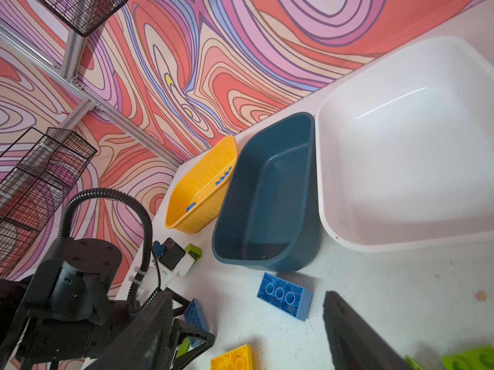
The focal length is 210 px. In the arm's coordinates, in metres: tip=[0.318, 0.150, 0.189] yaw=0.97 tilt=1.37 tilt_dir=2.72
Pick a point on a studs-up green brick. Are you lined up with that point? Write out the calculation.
Studs-up green brick: pixel (482, 357)
Going straight down, the gripper lands at: (372, 362)
Error right in the picture ≈ 0.074 m
Error up in the picture ≈ -0.007 m, ignoring height (the point only appears above the landing spot because of the viewpoint)
Picture right, in the arm's axes = (cos(yaw), sin(yaw)) = (cos(0.97), sin(0.97)) = (0.565, 0.825)
Picture up, in the arm's axes = (-sin(yaw), cos(yaw)) = (-0.825, 0.565)
Move = error right × picture right + error up × picture up = 0.074 × (0.565, 0.825) + (-0.007) × (-0.825, 0.565) = (0.048, 0.057) m
Target = tip + move = (0.318, 0.150) + (0.048, 0.057) = (0.366, 0.207) m
Length of the move = √(0.048² + 0.057²) = 0.075 m
Lined up (within 0.02 m)? 0.075 ≥ 0.02, so no
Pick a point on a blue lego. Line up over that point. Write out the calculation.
Blue lego: pixel (286, 296)
Going straight down, the gripper lands at: (372, 362)
Error right in the picture ≈ -0.065 m
Error up in the picture ≈ 0.063 m
Picture right, in the arm's axes = (cos(yaw), sin(yaw)) = (cos(0.97), sin(0.97)) = (0.565, 0.825)
Picture up, in the arm's axes = (-sin(yaw), cos(yaw)) = (-0.825, 0.565)
Move = error right × picture right + error up × picture up = -0.065 × (0.565, 0.825) + 0.063 × (-0.825, 0.565) = (-0.089, -0.018) m
Target = tip + move = (0.318, 0.150) + (-0.089, -0.018) = (0.229, 0.132) m
Length of the move = √((-0.089)² + (-0.018)²) = 0.091 m
Lined up before the move (within 0.02 m)? 0.091 ≥ 0.02, so no
